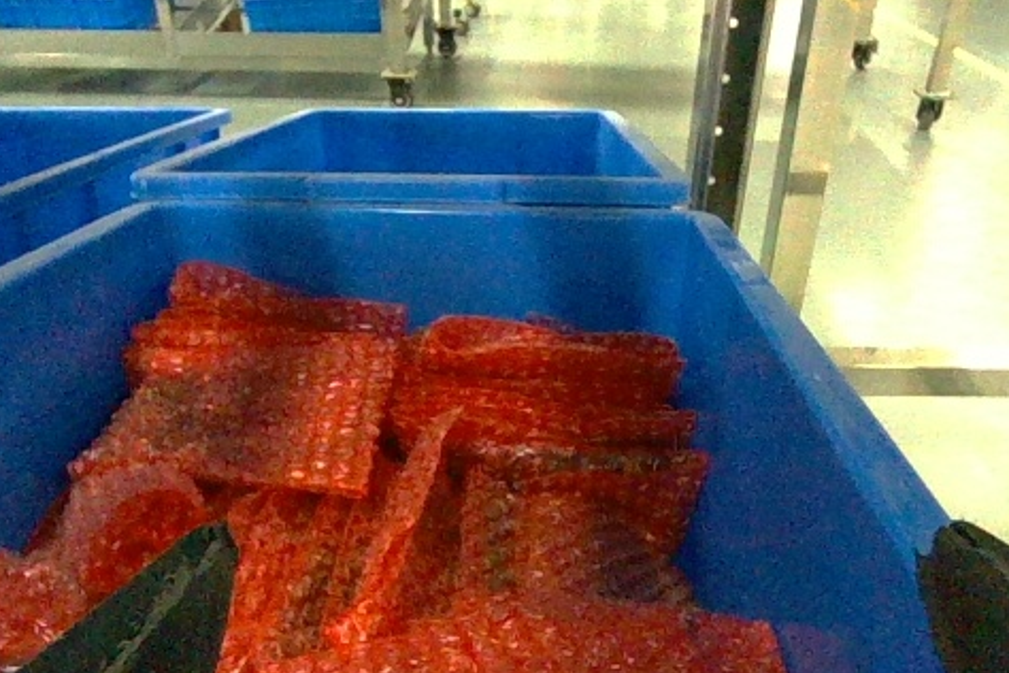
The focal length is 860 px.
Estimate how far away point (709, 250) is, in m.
0.447
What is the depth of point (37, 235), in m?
0.585
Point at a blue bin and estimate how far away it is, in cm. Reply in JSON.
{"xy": [345, 150], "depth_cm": 94.7}
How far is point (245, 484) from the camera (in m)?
0.369
